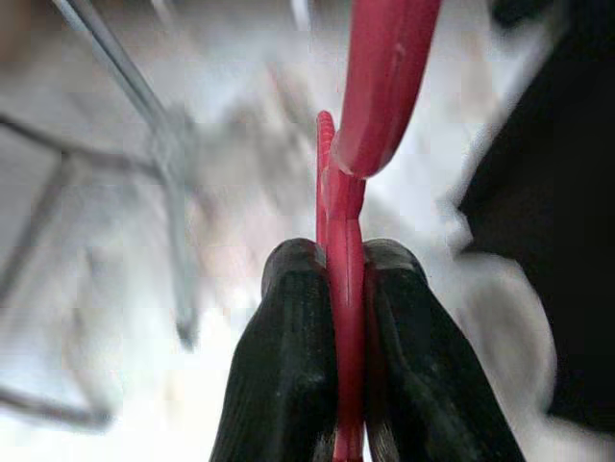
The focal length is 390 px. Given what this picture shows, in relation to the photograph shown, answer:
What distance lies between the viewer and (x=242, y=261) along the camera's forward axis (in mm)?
762

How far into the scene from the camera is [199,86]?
3.063 feet

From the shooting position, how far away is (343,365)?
0.071m

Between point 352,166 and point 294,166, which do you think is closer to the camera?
point 352,166

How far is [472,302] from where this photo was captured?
681 mm

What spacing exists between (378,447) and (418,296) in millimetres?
26

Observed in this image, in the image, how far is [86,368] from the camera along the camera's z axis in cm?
72.7

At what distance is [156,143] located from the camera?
1.585 ft

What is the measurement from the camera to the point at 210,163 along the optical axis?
0.856 meters

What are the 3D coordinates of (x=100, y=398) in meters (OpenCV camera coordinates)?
(-0.379, 0.299, 0.696)

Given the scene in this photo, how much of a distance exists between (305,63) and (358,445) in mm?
955

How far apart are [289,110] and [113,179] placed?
0.424 metres

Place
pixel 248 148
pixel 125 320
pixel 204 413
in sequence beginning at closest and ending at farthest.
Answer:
pixel 204 413 → pixel 125 320 → pixel 248 148

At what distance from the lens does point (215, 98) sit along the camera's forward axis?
913mm

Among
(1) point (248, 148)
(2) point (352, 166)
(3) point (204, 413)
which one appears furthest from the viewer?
(1) point (248, 148)

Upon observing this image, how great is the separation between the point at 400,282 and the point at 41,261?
96.2cm

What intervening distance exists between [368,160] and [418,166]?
77.4cm

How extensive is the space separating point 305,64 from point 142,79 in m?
0.538

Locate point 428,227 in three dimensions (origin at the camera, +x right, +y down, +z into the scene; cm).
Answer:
(22.1, -0.7, 74.5)

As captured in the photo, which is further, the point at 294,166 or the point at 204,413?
the point at 294,166

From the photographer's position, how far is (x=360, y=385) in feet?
0.234

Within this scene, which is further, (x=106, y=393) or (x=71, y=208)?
(x=71, y=208)

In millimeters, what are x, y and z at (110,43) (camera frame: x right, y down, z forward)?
(-215, -200, 414)
